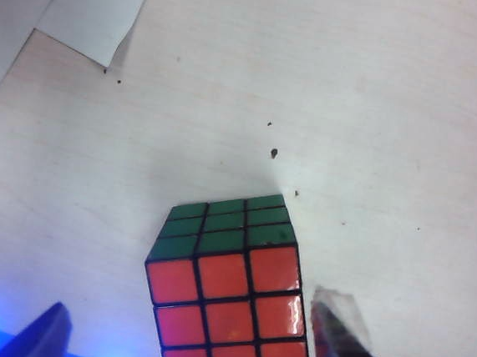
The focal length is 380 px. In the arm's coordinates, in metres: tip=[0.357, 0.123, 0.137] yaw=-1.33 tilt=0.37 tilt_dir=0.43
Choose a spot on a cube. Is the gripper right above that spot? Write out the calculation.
Cube: pixel (223, 263)
Where the gripper would land: (222, 205)
Offset right in the image ≈ 0.005 m
Offset up in the image ≈ -0.010 m
Image right, in the arm's axes = (cos(yaw), sin(yaw)) = (cos(-1.33), sin(-1.33)) = (0.238, -0.971)
Image up, in the arm's axes = (-sin(yaw), cos(yaw)) = (0.971, 0.238)
Move = offset right * image right + offset up * image up = 0.005 * (0.238, -0.971) + (-0.010) * (0.971, 0.238) = (-0.009, -0.007) m
Goal = tip + move = (0.357, 0.123) + (-0.009, -0.007) = (0.348, 0.116) m
Distance to move = sqrt((-0.009)^2 + (-0.007)^2) = 0.011 m
Lined up (within 0.02 m)? 0.011 < 0.02, so yes
